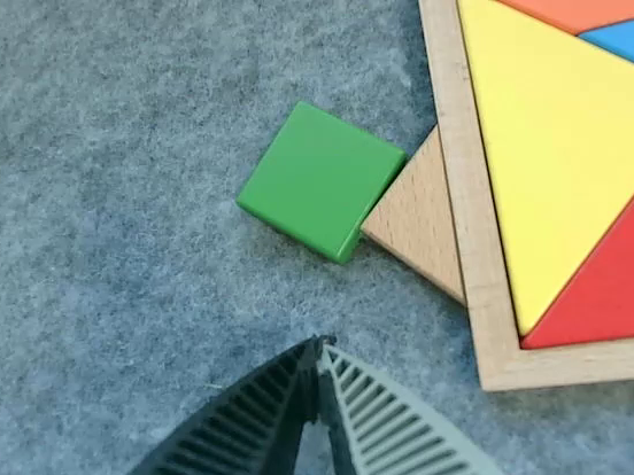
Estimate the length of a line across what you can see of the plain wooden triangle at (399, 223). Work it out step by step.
Real size ≈ 2.4 cm
Edge pixels: (362, 230), (451, 215)
Size in pixels = sqrt((451 - 362)^2 + (230 - 215)^2) = 90 px
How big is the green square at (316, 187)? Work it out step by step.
Real size ≈ 3.5 cm
Edge pixels: (289, 234), (352, 126)
Size in pixels = sqrt((352 - 289)^2 + (234 - 126)^2) = 125 px
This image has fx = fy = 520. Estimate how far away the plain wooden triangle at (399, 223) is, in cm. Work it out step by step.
Distance = focal length * real size / size in pixels = 520 * 2.4 / 90 = 13.9 cm
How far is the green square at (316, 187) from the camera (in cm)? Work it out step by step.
Distance = focal length * real size / size in pixels = 520 * 3.5 / 125 = 14.6 cm
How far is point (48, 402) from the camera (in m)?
0.17
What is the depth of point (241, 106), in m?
0.17
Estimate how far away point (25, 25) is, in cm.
20.2
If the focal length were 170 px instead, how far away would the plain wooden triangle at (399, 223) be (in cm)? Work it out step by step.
Distance = focal length * real size / size in pixels = 170 * 2.4 / 90 = 4.5 cm
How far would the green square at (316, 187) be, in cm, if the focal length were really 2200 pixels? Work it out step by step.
Distance = focal length * real size / size in pixels = 2200 * 3.5 / 125 = 61.6 cm
